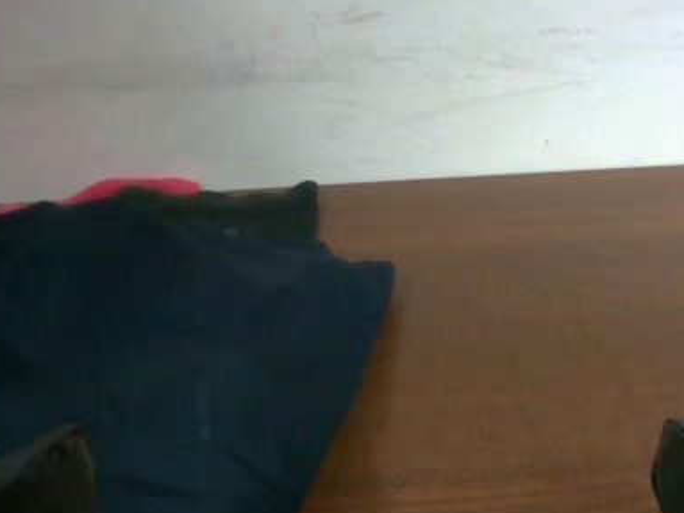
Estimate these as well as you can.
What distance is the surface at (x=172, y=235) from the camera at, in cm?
44 cm

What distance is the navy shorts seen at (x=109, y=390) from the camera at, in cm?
31 cm

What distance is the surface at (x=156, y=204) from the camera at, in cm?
58 cm

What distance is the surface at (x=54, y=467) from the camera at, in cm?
9 cm

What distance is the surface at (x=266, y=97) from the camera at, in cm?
60 cm

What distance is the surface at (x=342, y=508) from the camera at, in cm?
29 cm

